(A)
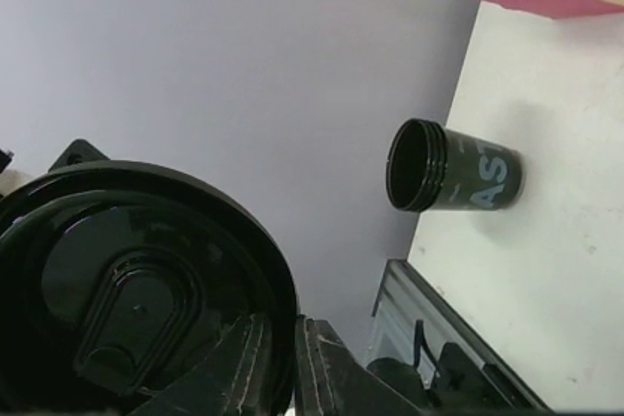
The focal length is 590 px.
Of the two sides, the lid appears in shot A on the left.
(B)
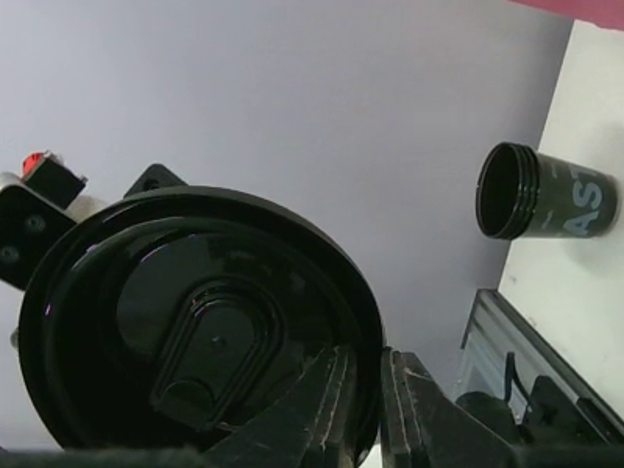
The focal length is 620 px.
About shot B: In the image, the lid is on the left.
